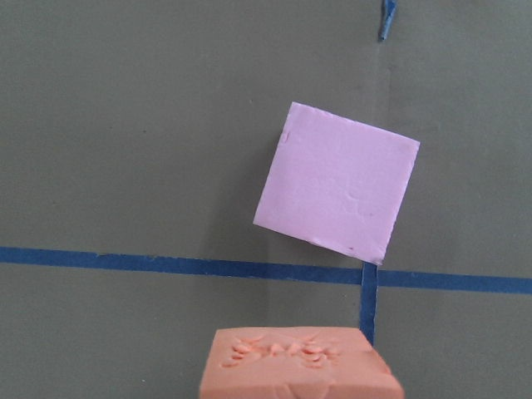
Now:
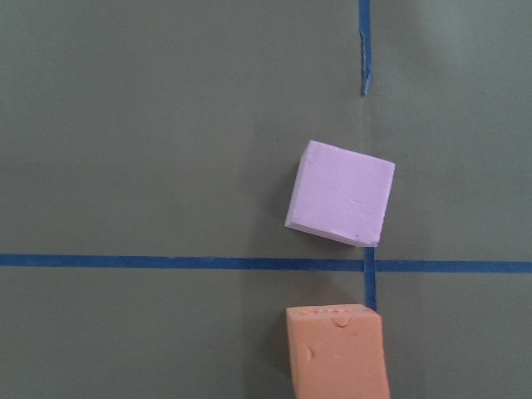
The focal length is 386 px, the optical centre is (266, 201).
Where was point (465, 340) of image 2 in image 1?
[489, 384]
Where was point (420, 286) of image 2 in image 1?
[436, 310]
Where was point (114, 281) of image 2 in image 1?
[23, 279]
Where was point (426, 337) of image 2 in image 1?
[437, 378]
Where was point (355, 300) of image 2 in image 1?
[345, 322]
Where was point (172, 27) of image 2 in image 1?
out of view
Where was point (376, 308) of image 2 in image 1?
[372, 336]
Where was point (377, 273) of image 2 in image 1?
[379, 289]
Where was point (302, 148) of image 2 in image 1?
[287, 110]
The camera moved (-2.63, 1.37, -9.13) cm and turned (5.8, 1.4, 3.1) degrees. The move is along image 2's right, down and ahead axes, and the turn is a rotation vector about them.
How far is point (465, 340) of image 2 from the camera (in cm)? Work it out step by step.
Match in image 1: (489, 384)
Lens distortion: small
Corrected for the turn = (489, 384) rotated by (-5.8, -1.4, -3.1) degrees = (499, 418)
Disparity in y = 418 − 340 = 78 px
Pixels from centre = 418 − 201 = 217 px
Depth = (focal length × move down − pixels from centre × move ahead) / disparity = (386 × 1.37 − 217 × (-9.13)) / 78 = (528.82 − (-1981.21)) / 78 = 2510.03 / 78 = 32.2 cm
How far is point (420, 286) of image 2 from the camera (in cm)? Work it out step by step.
Match in image 1: (436, 310)
Lens distortion: small
Corrected for the turn = (436, 310) rotated by (-5.8, -1.4, -3.1) degrees = (437, 343)
Disparity in y = 343 − 286 = 57 px
Pixels from centre = 343 − 201 = 142 px
Depth = (focal length × move down − pixels from centre × move ahead) / disparity = (386 × 1.37 − 142 × (-9.13)) / 57 = (528.82 − (-1296.46)) / 57 = 1825.28 / 57 = 32.0 cm
